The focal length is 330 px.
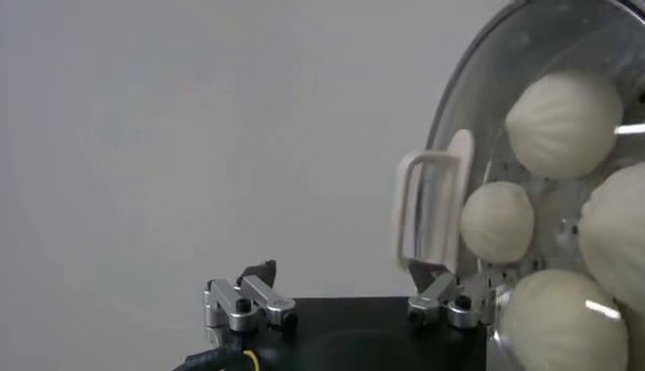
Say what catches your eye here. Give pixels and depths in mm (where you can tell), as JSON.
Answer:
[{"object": "cover", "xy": [474, 92], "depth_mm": 315}, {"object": "handle", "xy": [433, 206]}]

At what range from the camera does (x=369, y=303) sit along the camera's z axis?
16.9cm

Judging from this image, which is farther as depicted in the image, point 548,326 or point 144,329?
point 144,329

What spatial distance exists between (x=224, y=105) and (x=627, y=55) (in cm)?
50.4

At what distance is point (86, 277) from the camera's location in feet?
1.883

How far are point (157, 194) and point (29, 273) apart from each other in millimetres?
267

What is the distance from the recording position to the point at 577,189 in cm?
24.9

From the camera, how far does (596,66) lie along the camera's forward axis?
24.1 centimetres

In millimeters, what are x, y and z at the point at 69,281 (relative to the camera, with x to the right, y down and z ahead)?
(-450, 163, 574)

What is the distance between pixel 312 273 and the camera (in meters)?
0.574

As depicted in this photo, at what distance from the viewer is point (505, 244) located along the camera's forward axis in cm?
29.0

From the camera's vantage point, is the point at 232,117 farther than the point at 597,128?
Yes

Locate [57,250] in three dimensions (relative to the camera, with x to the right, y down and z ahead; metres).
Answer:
(-0.466, 0.108, 0.570)

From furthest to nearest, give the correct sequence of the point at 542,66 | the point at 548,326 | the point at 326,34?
the point at 326,34, the point at 542,66, the point at 548,326

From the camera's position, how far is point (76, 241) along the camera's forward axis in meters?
0.570

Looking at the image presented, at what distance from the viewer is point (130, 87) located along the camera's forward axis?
1.820ft

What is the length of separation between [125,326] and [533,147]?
666 millimetres

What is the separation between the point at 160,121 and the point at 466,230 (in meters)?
0.504
